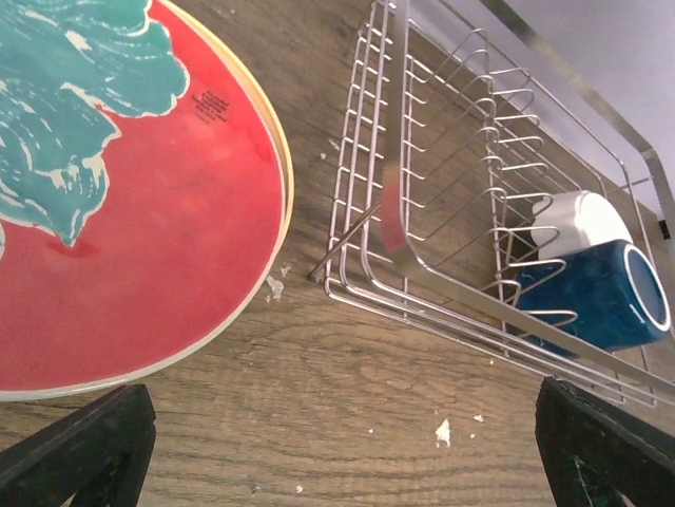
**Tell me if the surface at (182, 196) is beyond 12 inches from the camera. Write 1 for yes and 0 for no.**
0

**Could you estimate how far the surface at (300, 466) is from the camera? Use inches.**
9.1 inches.

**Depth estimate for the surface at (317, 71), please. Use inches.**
14.2 inches.

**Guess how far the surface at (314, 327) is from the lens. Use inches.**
10.6 inches.

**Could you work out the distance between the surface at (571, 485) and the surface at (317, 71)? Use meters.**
0.355 meters.

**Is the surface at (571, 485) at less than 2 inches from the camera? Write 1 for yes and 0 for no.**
0

